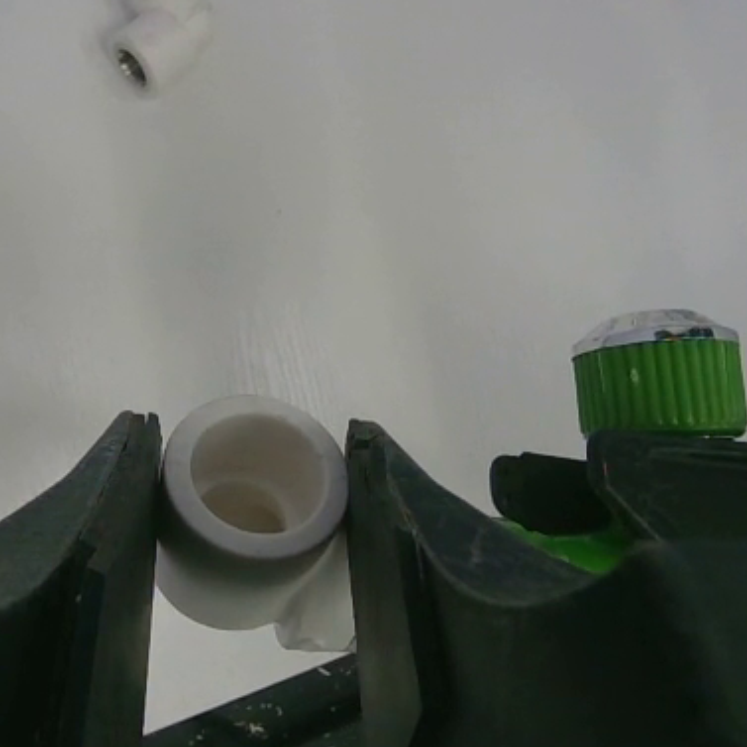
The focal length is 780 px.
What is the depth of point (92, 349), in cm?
39.9
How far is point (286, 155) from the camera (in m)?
0.447
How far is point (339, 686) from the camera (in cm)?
44.0
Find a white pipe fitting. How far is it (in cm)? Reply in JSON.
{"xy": [254, 555], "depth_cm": 12.4}
